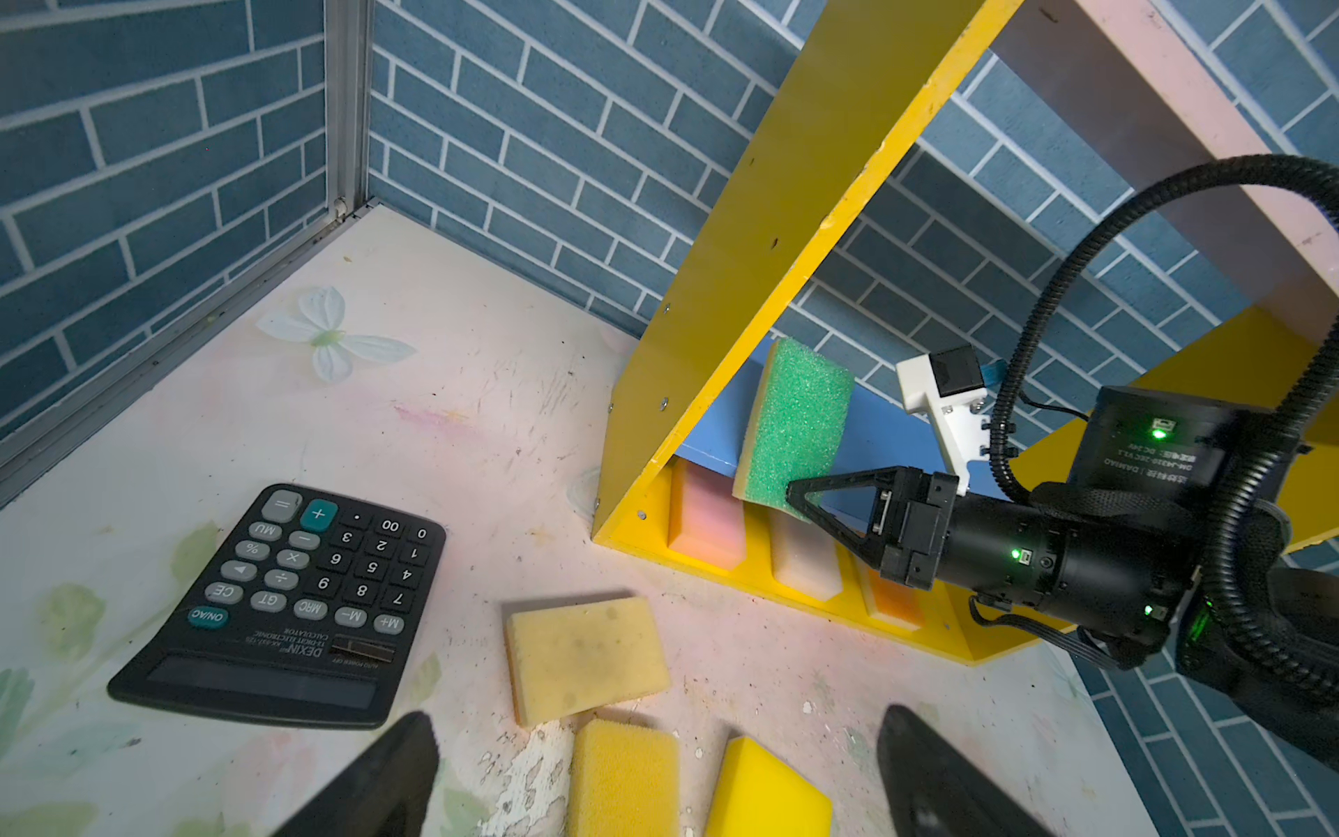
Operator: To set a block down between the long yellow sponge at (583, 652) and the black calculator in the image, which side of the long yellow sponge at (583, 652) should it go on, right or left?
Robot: left
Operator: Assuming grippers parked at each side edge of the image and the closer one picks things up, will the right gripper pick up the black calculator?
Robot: no
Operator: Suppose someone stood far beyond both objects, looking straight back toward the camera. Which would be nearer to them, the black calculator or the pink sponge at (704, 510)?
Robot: the pink sponge
